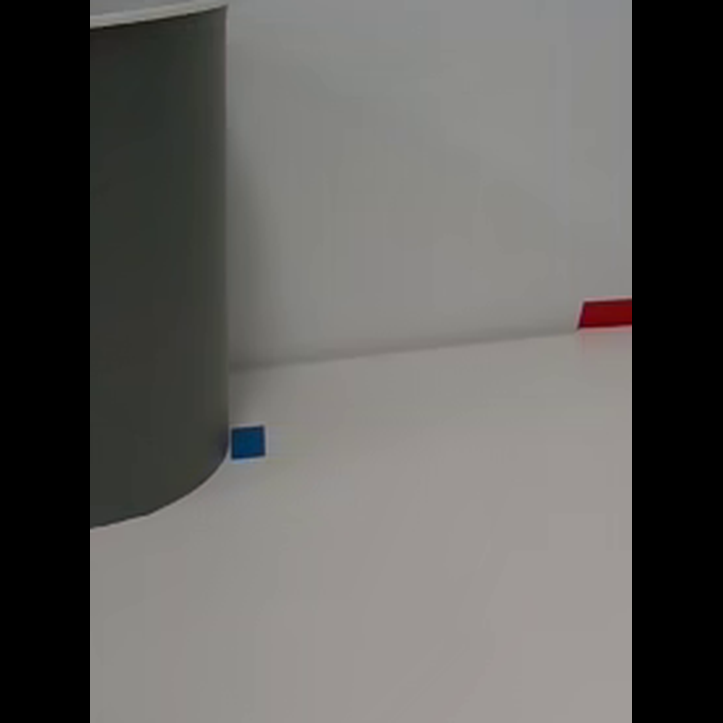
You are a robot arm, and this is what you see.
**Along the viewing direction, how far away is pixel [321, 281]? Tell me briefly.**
Close to 66.8 cm.

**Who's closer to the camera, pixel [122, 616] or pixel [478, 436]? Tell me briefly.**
Going with pixel [122, 616].

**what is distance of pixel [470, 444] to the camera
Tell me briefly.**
Looks like 56.3 cm.

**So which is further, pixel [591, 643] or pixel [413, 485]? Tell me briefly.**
That's pixel [413, 485].

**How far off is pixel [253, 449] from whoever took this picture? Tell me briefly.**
57.6 cm or so.

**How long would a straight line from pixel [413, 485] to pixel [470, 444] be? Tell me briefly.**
roughly 5.3 cm

